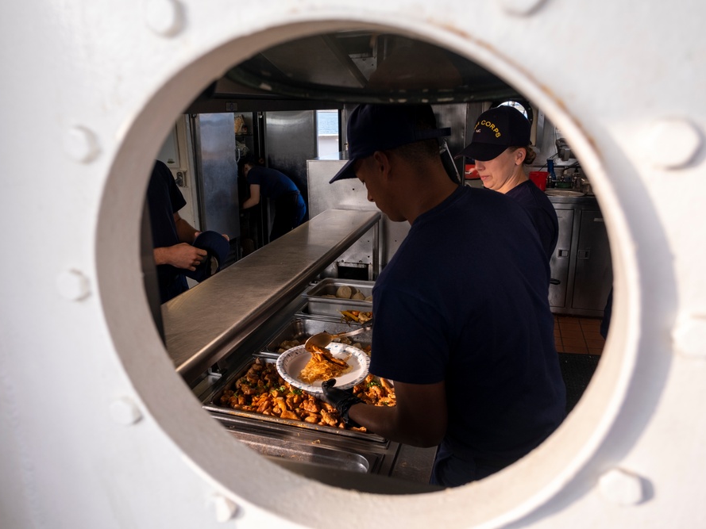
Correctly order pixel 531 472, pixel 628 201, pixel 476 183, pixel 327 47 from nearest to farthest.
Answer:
pixel 628 201
pixel 531 472
pixel 327 47
pixel 476 183

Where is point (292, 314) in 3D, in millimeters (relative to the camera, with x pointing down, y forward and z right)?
(278, 2926, -335)

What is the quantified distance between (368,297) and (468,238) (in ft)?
6.26

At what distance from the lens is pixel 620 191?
519 mm

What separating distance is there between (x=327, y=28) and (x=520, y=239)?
108 centimetres

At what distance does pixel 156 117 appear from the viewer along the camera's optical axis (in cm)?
66

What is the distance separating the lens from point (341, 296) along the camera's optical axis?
10.5ft

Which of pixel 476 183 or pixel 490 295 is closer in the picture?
pixel 490 295

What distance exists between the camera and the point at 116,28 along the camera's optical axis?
61 cm

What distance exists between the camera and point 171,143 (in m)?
5.56

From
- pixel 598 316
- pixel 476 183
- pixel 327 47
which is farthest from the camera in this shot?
pixel 476 183

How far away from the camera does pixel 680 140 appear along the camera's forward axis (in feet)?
1.60

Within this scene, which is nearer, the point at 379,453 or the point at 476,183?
the point at 379,453

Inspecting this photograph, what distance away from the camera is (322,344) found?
249 centimetres

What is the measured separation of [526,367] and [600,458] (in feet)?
3.04

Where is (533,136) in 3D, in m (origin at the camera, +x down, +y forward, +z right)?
(-2.06, 8.45, 2.88)

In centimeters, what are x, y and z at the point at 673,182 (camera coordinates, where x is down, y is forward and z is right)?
(-8, 51, 31)

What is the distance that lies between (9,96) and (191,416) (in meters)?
0.49

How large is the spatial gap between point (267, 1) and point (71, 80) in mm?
271

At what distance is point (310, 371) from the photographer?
2171 millimetres

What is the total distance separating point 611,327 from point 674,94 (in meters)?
0.28

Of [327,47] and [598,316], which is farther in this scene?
[598,316]

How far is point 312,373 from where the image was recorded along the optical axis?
216 centimetres
